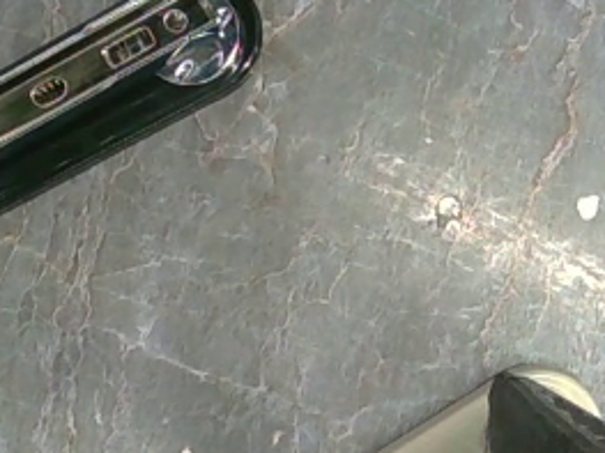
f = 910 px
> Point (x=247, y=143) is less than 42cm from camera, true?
Yes
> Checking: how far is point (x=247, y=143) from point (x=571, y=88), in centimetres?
Roughly 9.6cm
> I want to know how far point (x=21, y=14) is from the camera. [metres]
Roughly 0.258m
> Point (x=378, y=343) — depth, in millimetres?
Roughly 262mm
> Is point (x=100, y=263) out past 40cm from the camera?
No
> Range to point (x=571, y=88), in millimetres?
Roughly 271mm
